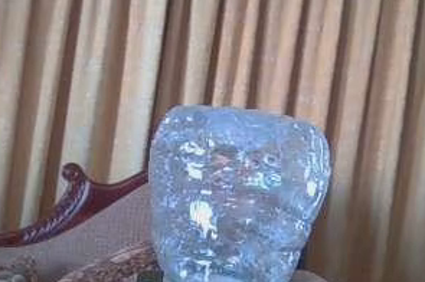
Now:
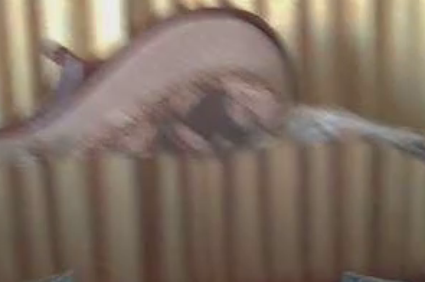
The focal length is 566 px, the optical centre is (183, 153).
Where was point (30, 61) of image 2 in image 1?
[43, 172]
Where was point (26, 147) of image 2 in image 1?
[14, 261]
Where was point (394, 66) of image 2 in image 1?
[407, 238]
